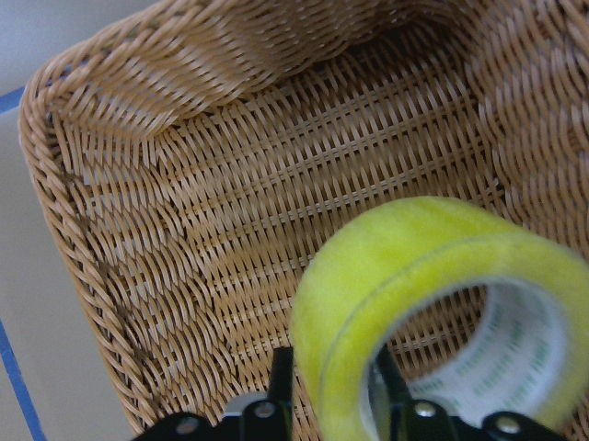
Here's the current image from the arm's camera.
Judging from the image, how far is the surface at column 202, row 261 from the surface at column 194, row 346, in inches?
About 2.0 inches.
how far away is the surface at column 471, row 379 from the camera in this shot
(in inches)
About 5.4 inches.
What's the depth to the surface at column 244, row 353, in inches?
About 10.3 inches.
